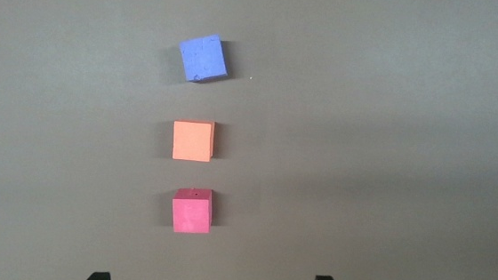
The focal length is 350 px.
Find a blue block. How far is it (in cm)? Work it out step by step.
Location: (203, 58)
Edges: (199, 38), (207, 79)
Apparent span = sqrt((207 - 199)**2 + (79 - 38)**2) = 42 px
Actual span ~ 6.1 cm
Distance = focal length * actual span / apparent span = 350 * 6.1 / 42 = 50.8 cm
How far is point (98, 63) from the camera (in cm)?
57.8
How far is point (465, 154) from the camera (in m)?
0.60
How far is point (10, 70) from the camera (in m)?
0.58
